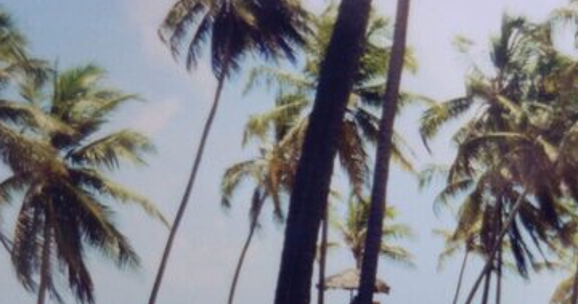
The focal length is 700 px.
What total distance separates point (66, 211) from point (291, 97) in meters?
8.56

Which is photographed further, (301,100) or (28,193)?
(301,100)

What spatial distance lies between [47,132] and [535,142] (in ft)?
52.1

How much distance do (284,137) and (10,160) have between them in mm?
9387

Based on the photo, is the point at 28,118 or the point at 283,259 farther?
the point at 28,118

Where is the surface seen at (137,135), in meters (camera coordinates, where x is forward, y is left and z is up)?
(21.62, 4.73, 0.48)

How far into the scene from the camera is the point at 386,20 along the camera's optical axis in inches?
938

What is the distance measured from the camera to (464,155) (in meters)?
25.8

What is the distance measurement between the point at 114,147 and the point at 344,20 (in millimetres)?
16087

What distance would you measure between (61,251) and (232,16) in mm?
9104

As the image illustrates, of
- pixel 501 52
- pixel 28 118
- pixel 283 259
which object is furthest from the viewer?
pixel 501 52

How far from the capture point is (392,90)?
51.9 feet

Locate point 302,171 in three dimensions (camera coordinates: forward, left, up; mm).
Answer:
(5787, -106, -167)

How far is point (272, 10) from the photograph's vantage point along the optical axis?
907 inches

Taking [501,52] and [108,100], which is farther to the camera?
[501,52]

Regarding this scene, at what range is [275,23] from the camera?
23.1m

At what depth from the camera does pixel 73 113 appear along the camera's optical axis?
21.3m

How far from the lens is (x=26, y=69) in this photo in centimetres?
1879

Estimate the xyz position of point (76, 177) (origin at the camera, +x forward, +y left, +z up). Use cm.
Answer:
(2077, 642, -78)

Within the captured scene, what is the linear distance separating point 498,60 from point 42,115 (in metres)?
17.8

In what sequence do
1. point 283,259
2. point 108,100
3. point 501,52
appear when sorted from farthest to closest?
1. point 501,52
2. point 108,100
3. point 283,259

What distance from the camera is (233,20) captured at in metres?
22.8

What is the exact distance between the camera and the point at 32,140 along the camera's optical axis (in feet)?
53.8
